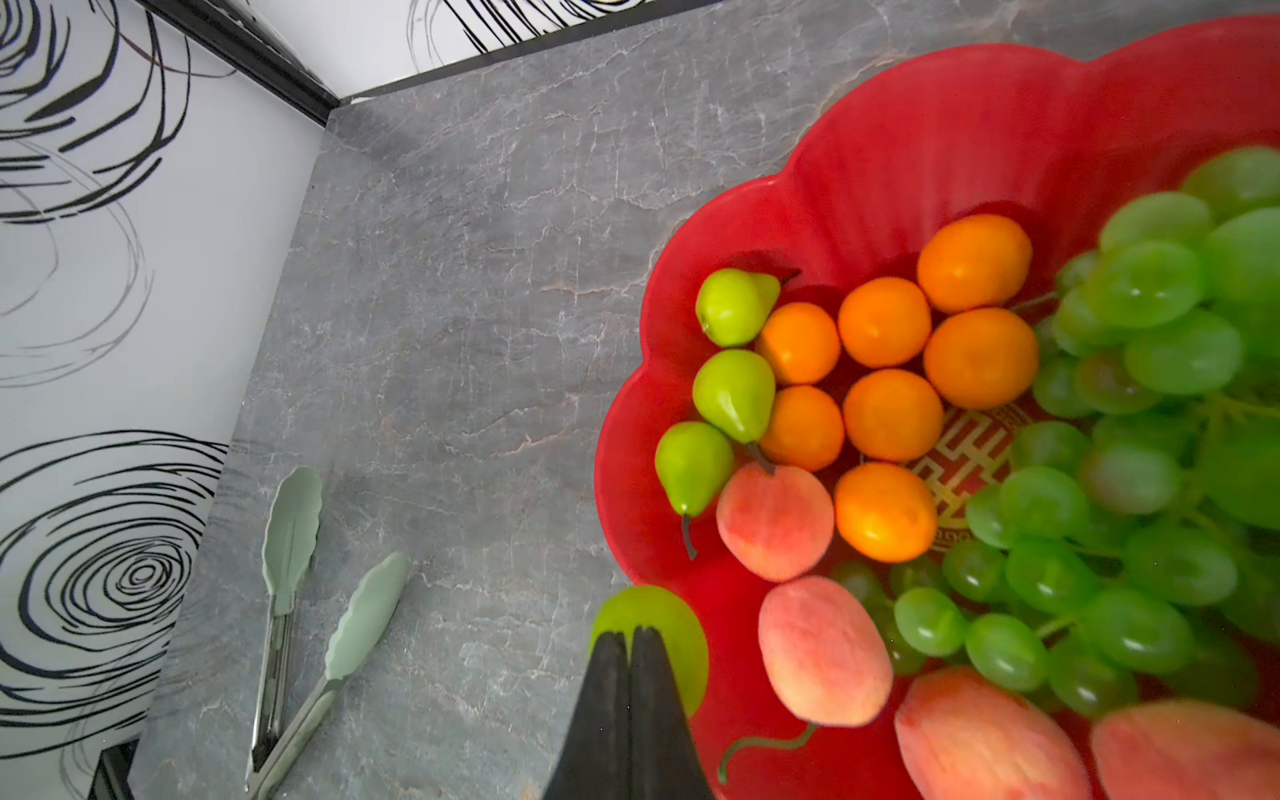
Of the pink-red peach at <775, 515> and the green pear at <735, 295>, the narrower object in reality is the green pear.
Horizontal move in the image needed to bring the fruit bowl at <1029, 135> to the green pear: left.
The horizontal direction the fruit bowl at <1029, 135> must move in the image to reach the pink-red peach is left.
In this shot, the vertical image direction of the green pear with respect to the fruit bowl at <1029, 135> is down.
